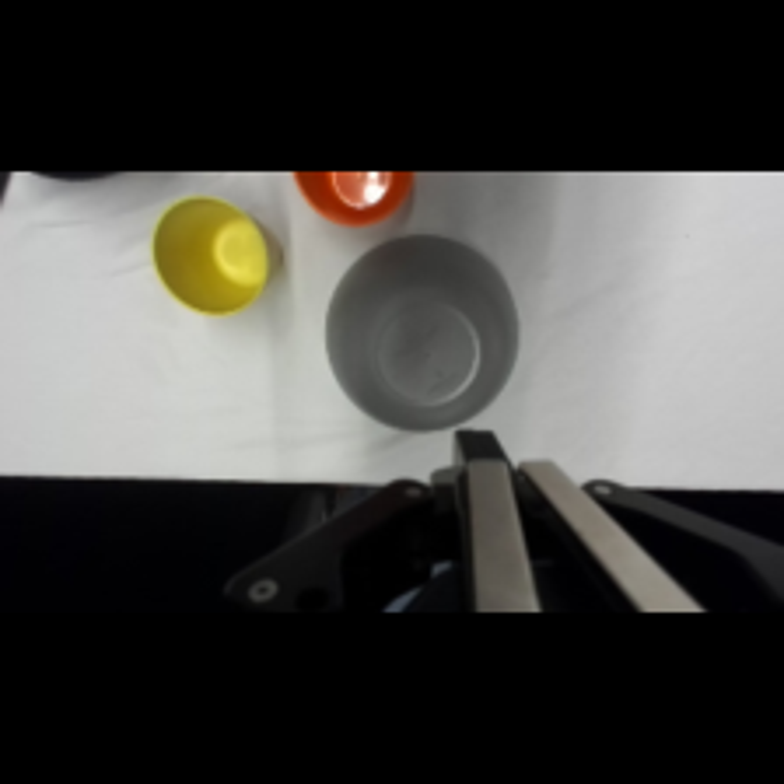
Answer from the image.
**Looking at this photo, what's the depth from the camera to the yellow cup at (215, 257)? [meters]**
0.36

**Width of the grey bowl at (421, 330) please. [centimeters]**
15

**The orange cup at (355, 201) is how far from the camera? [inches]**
14

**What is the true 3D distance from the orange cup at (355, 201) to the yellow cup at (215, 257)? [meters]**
0.13

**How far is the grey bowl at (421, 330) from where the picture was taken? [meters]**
0.33

